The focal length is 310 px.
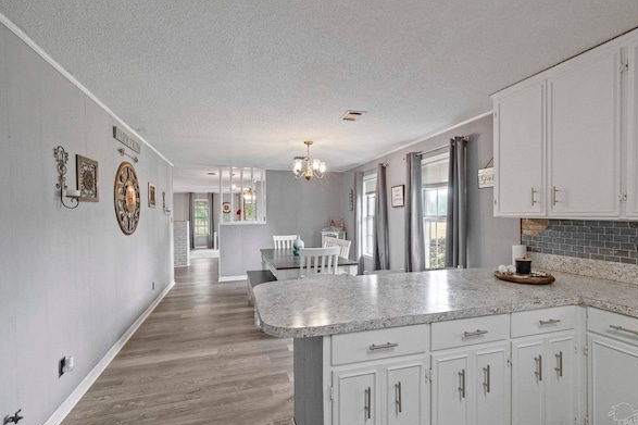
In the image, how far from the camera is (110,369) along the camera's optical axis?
284cm

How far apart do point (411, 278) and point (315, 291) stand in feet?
2.54

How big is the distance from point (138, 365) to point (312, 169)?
2859 millimetres

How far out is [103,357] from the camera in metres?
2.85

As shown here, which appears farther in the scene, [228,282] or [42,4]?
[228,282]

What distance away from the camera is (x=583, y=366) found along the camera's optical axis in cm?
175

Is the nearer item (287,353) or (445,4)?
(445,4)

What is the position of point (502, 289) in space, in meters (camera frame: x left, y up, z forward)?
(-1.13, -0.47, 1.92)

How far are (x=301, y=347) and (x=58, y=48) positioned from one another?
230cm

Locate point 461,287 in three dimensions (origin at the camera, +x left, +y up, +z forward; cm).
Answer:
(-90, -47, 198)

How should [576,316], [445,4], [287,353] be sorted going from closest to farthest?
1. [445,4]
2. [576,316]
3. [287,353]

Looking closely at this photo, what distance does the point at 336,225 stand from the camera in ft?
23.6

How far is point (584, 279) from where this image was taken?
2144mm

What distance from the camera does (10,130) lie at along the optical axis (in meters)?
1.68

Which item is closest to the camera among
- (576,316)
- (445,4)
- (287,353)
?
(445,4)

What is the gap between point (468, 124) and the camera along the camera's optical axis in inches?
133

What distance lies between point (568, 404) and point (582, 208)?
1145 mm

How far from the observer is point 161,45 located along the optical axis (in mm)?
1840

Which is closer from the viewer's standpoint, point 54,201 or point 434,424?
point 434,424

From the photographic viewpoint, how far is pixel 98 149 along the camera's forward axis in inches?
109

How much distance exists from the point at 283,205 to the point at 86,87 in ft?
15.4

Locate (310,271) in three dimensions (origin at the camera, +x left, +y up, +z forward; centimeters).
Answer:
(10, -68, 365)

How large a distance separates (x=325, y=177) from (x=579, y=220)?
5422mm
